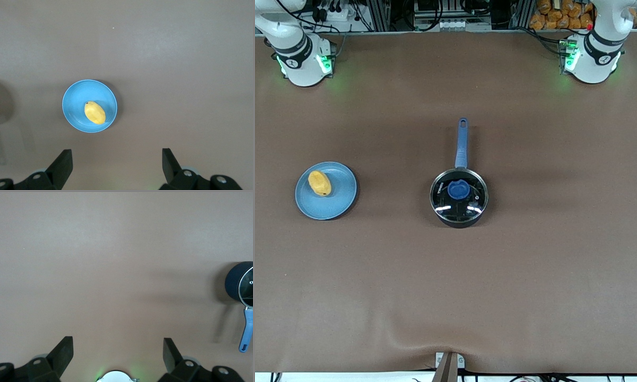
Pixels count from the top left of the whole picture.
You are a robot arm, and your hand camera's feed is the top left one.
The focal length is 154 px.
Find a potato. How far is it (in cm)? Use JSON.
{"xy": [95, 112], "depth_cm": 51.5}
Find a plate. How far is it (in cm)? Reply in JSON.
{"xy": [71, 107], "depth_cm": 56.5}
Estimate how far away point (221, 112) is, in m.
0.560
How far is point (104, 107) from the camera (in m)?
0.564
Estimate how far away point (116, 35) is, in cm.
51.2
